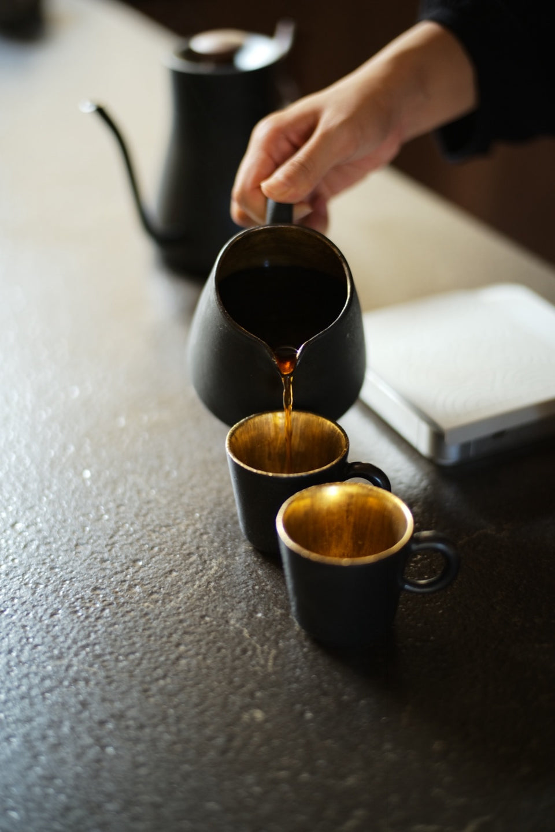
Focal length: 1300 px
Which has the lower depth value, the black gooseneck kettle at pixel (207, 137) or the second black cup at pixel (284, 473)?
The second black cup.
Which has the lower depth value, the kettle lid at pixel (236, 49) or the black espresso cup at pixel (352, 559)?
The black espresso cup.
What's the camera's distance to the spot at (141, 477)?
Around 75.2 cm.
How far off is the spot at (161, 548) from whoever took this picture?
Around 70.1 cm.
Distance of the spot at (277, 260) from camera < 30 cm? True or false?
False.
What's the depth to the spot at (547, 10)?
Around 86.2 cm.
